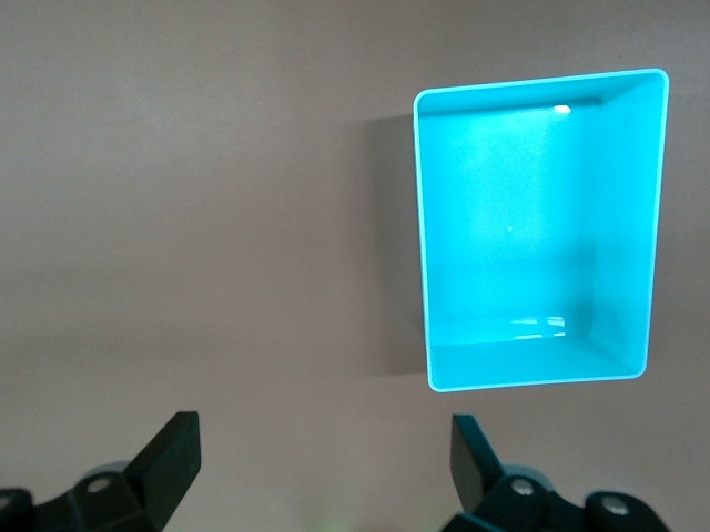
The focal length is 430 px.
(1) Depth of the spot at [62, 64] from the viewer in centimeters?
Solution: 50.6cm
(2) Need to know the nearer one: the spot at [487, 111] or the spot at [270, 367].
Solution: The spot at [487, 111]
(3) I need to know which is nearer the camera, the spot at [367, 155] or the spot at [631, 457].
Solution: The spot at [367, 155]
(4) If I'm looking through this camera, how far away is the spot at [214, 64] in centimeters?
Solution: 50.3cm
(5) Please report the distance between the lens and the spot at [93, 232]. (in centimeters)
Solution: 55.2cm
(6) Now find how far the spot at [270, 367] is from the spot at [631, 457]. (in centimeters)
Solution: 53.0cm
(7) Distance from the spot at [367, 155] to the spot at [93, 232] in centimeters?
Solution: 36.7cm
